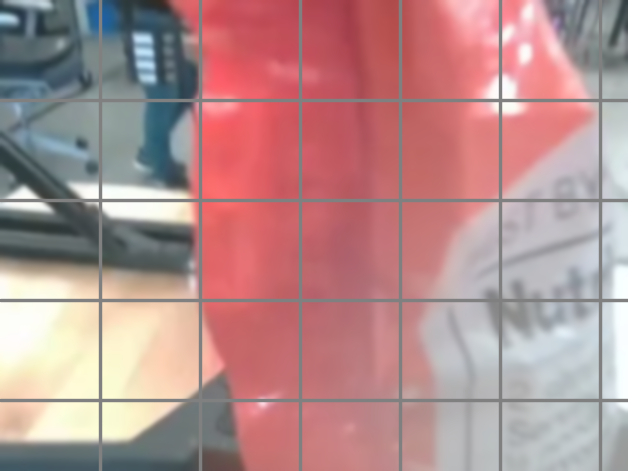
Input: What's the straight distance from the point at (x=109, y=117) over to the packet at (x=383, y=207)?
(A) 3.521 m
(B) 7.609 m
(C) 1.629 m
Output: A
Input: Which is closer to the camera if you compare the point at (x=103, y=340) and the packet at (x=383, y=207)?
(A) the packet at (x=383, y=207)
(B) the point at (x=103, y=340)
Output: A
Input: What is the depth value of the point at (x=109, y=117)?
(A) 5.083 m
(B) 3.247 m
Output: B
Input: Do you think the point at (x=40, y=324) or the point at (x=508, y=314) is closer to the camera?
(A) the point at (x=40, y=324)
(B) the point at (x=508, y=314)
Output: B
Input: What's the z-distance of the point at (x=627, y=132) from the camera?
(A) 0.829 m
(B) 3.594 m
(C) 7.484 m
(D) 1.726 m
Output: B
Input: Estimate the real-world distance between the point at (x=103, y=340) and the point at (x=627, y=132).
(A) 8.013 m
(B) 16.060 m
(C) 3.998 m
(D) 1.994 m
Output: C
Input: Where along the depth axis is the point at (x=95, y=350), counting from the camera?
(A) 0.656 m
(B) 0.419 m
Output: B
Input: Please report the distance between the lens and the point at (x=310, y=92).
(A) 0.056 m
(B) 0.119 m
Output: A
